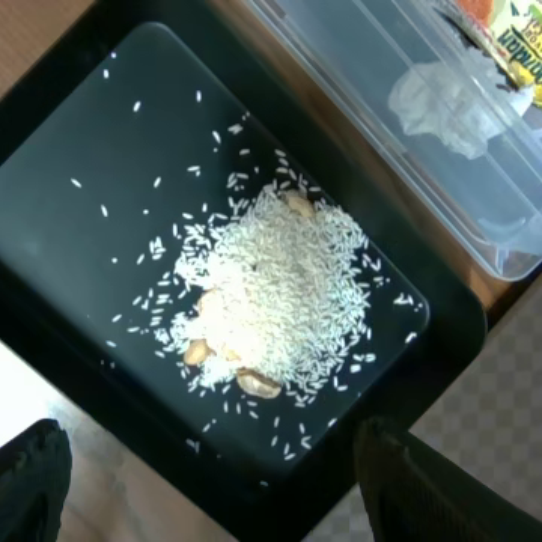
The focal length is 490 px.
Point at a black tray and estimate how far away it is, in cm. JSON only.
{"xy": [9, 235], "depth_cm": 27.1}
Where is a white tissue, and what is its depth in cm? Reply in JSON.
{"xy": [437, 106], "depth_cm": 24.1}
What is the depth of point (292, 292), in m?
0.292
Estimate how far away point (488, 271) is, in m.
0.309
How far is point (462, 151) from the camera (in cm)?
25.1
